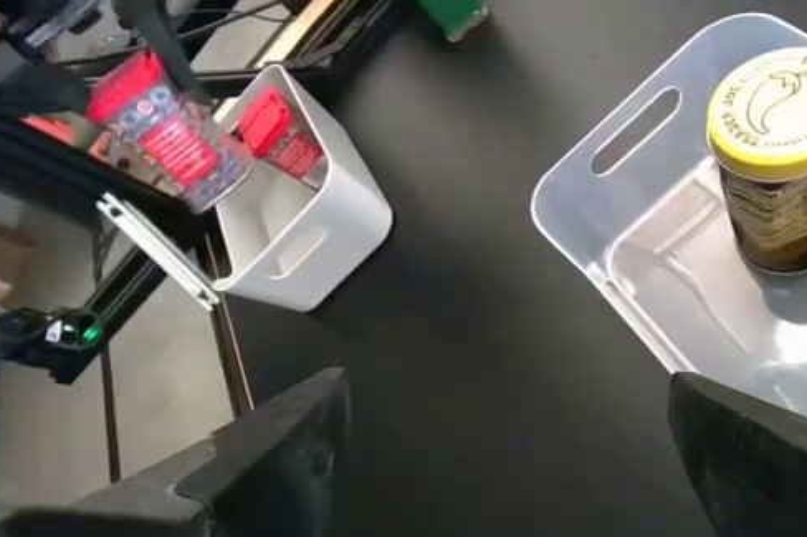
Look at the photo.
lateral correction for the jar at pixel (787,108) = Right 10.3cm
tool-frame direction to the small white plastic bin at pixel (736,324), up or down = Down
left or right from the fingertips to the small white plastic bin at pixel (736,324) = Right
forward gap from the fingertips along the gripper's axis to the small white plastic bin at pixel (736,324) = 16.1cm
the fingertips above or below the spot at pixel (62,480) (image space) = Above
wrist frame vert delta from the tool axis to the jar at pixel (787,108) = Up 5.4cm
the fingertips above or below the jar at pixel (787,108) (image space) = Below
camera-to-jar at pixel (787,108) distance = 18.6cm
